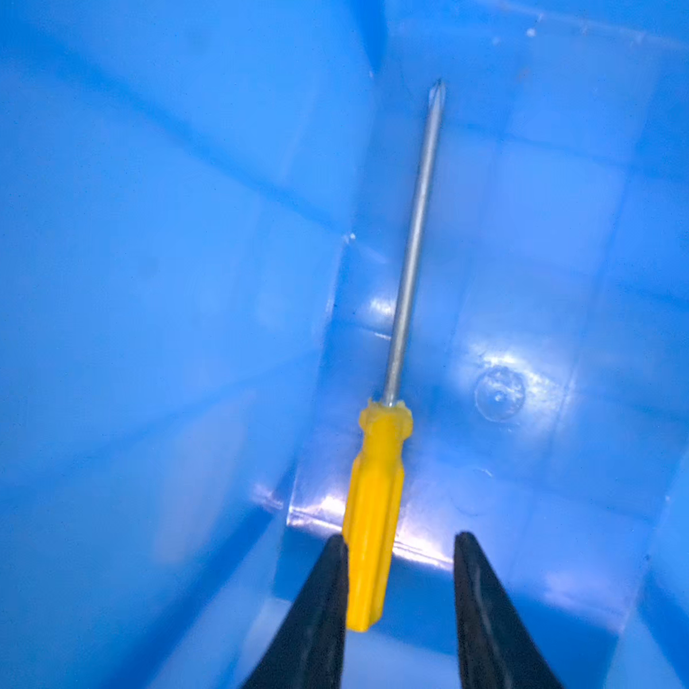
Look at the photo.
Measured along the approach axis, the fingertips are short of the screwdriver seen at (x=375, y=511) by 2.9 cm.
